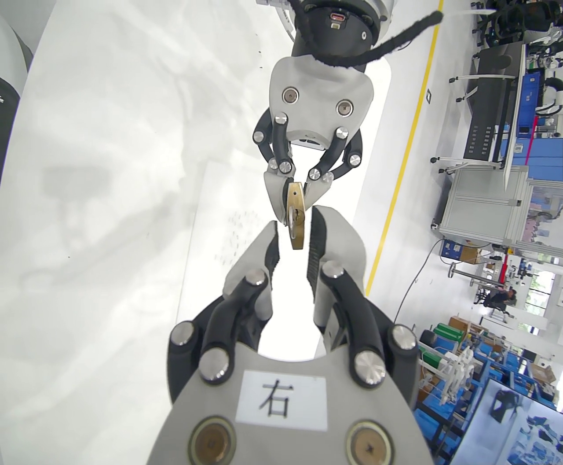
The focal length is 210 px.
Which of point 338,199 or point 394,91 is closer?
point 338,199

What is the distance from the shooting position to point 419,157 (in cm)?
223.8

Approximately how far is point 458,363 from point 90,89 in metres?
3.383

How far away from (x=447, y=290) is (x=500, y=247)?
187.1cm

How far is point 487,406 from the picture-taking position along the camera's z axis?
4.547 ft

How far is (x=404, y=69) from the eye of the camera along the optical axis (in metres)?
1.813

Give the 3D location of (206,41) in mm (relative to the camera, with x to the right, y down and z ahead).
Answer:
(-115, -262, 286)

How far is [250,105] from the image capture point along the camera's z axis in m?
0.340

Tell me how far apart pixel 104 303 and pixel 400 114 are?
92.97 inches

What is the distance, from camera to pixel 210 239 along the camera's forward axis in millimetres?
343

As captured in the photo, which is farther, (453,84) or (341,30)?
(453,84)

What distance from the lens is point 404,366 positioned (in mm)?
63

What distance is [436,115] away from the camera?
2314 mm

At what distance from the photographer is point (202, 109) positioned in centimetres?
30.1

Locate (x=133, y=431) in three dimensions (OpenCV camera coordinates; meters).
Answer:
(-0.271, 0.372, 0.321)

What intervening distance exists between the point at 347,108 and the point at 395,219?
2.296 metres

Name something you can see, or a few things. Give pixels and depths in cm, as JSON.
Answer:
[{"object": "brass lock", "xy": [296, 215], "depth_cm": 14.2}]

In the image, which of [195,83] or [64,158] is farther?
[195,83]
